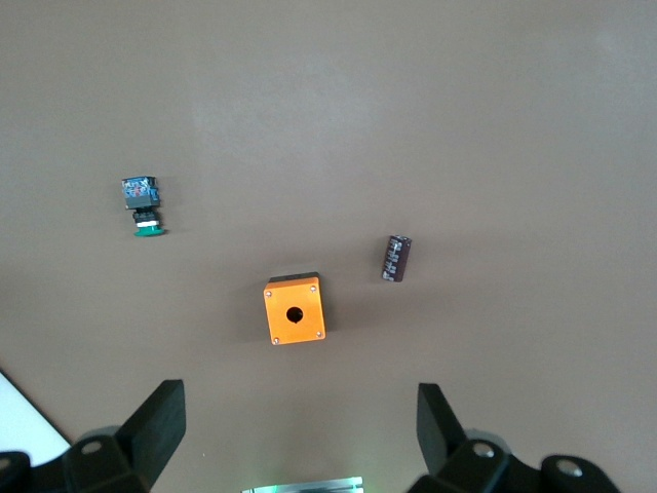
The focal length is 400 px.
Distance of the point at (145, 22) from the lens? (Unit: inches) 19.9
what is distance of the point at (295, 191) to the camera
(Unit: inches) 21.8
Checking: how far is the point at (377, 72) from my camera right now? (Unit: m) 0.525
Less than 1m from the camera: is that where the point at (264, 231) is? yes
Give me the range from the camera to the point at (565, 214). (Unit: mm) 571
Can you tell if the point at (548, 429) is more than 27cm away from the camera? yes
